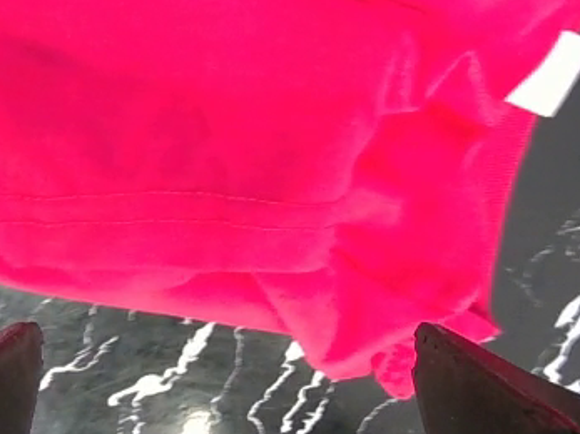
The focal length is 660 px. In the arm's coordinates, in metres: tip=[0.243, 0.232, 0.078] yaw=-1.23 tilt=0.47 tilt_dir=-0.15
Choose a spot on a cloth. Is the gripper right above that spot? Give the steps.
Cloth: pixel (196, 82)
Spot straight below the gripper: (191, 263)
Gap right in the picture ≈ 0.001 m
Gap up in the picture ≈ 0.053 m
Picture right, in the arm's axes = (cos(yaw), sin(yaw)) = (cos(-1.23), sin(-1.23)) = (0.334, -0.942)
Picture up, in the arm's axes = (-sin(yaw), cos(yaw)) = (0.942, 0.334)
Move = gap right × picture right + gap up × picture up = 0.001 × (0.334, -0.942) + 0.053 × (0.942, 0.334) = (0.050, 0.017) m
Goal = tip + move = (0.243, 0.232) + (0.050, 0.017) = (0.293, 0.249) m
Length of the move = √(0.050² + 0.017²) = 0.053 m
Lined up (within 0.02 m)? 0.053 ≥ 0.02, so no
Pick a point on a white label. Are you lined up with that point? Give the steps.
White label: pixel (545, 89)
Spot straight below the gripper: (191, 263)
Gap right in the picture ≈ 0.116 m
Gap up in the picture ≈ 0.040 m
Picture right, in the arm's axes = (cos(yaw), sin(yaw)) = (cos(-1.23), sin(-1.23)) = (0.334, -0.942)
Picture up, in the arm's axes = (-sin(yaw), cos(yaw)) = (0.942, 0.334)
Move = gap right × picture right + gap up × picture up = 0.116 × (0.334, -0.942) + 0.040 × (0.942, 0.334) = (0.076, -0.096) m
Goal = tip + move = (0.243, 0.232) + (0.076, -0.096) = (0.319, 0.136) m
Length of the move = √(0.076² + (-0.096)²) = 0.122 m
Lined up (within 0.02 m)? 0.122 ≥ 0.02, so no
